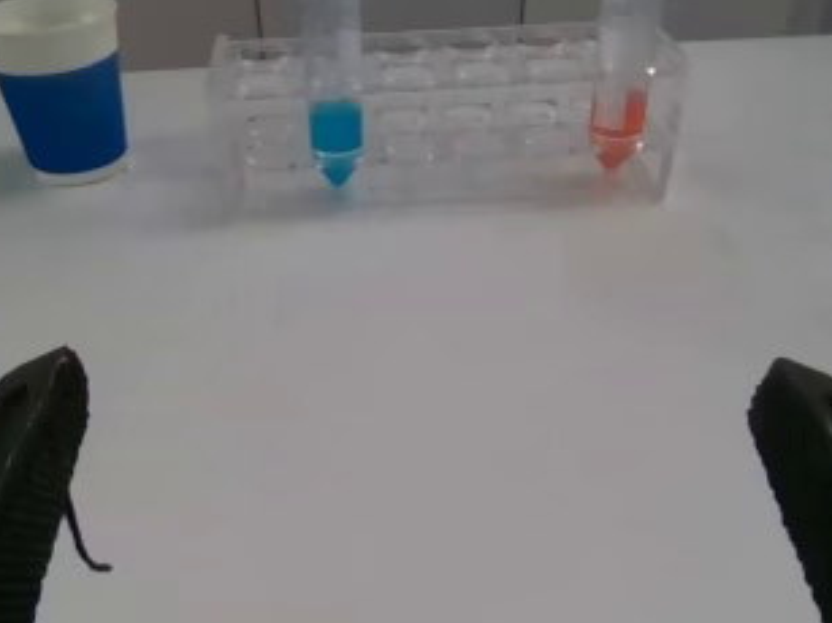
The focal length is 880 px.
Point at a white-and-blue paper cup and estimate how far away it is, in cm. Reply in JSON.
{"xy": [47, 33], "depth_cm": 45.3}
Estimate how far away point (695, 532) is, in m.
0.292
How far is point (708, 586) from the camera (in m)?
0.275
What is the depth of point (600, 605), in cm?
27.1
